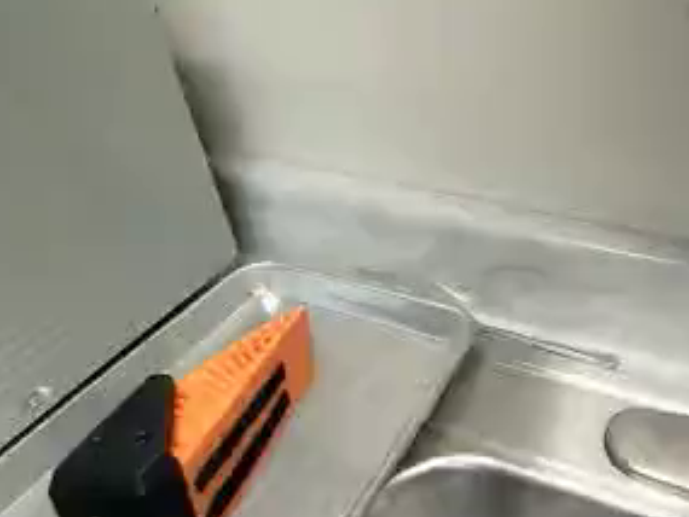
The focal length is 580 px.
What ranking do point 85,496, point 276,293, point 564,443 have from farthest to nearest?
point 276,293 > point 564,443 > point 85,496

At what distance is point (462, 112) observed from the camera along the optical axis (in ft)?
1.39

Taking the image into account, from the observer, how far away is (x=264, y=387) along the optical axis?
17.0cm

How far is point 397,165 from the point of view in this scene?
492 millimetres

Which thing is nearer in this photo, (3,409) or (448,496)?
(448,496)

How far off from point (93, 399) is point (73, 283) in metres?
0.09

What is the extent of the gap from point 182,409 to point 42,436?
0.36 meters

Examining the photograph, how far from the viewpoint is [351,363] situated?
0.49m

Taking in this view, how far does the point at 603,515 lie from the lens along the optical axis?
1.154 feet

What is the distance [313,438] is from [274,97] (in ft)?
0.91

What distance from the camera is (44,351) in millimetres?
458

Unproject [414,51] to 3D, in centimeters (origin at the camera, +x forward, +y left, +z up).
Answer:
(41.8, -4.8, 15.2)

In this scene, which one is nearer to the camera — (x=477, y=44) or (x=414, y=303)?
(x=477, y=44)

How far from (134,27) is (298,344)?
0.33m

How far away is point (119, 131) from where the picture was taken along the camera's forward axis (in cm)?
45.2

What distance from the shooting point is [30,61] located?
0.40 m

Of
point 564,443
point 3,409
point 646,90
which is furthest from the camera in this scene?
point 3,409

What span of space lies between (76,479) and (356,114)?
0.40 m

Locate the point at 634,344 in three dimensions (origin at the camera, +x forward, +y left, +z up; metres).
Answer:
(0.415, -0.220, -0.071)

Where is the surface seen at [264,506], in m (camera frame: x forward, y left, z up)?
(0.413, 0.044, -0.153)

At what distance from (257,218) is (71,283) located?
0.17 meters

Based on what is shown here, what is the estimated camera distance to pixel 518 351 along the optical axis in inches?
17.85

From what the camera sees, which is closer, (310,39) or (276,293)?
(310,39)
